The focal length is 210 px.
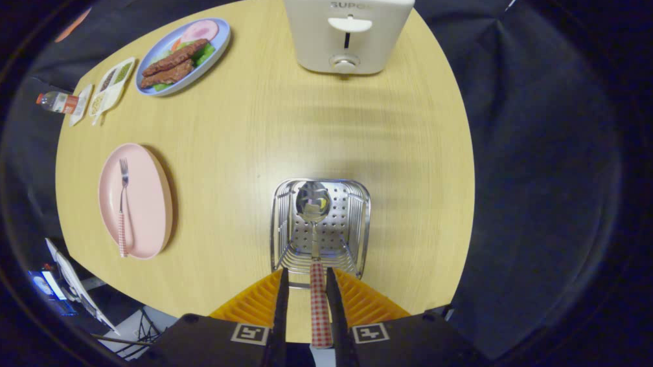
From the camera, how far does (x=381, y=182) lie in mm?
253

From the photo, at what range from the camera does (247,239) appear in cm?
25.0

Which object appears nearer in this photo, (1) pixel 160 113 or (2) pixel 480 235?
(1) pixel 160 113

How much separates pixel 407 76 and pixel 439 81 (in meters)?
0.059

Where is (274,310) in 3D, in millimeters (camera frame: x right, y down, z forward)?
(-25, 72, 82)

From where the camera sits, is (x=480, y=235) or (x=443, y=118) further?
(x=480, y=235)

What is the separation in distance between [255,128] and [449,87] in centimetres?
30.5

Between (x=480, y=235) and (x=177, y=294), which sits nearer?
(x=177, y=294)

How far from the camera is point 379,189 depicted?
0.828 feet

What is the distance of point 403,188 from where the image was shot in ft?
0.830

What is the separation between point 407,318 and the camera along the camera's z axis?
6.5cm

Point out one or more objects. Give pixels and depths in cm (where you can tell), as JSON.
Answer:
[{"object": "fork", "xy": [122, 207]}, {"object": "pink plate", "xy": [149, 204], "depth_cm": 23.9}, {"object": "spoon", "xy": [314, 230]}, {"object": "small divided dish", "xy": [109, 88]}, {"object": "wire cutlery holder", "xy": [355, 223]}, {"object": "small bottle", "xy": [56, 101]}]

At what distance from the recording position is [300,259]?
0.225 meters

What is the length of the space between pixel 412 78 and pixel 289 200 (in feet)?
0.870

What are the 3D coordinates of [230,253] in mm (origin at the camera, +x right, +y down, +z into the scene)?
(-128, 110, 248)

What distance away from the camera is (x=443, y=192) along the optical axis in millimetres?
254

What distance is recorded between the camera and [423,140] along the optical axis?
0.254 meters

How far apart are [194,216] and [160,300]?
242mm
